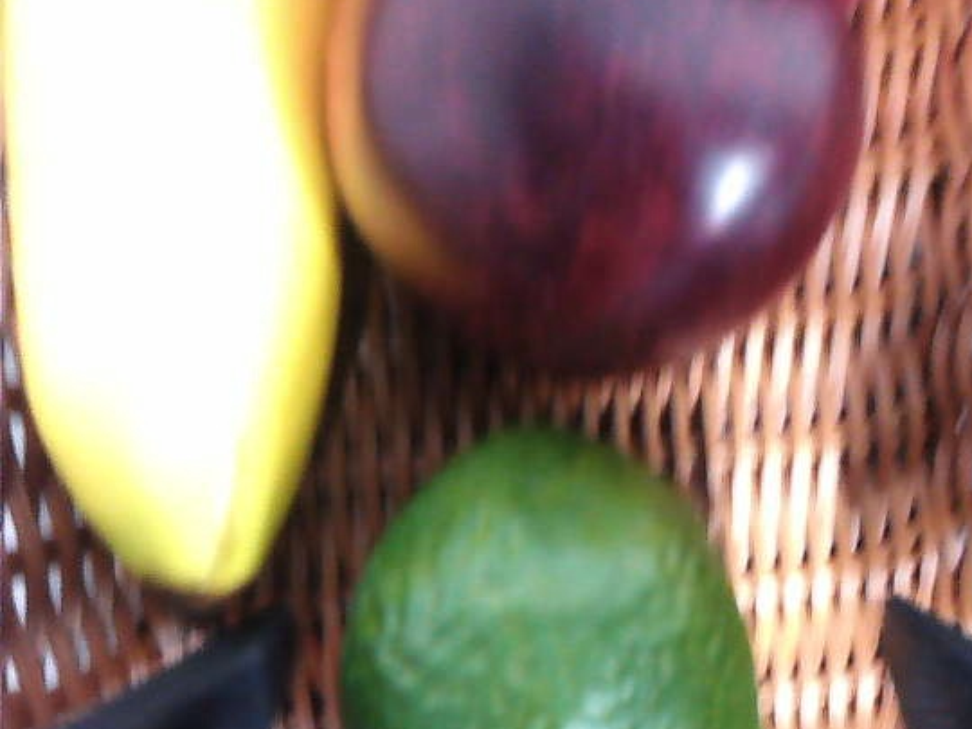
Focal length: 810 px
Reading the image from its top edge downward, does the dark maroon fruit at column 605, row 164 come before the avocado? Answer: Yes
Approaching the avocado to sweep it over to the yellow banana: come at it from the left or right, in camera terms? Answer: Right
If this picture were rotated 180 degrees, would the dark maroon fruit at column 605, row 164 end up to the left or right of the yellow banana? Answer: Left
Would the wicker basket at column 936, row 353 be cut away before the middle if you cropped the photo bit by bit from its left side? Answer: No
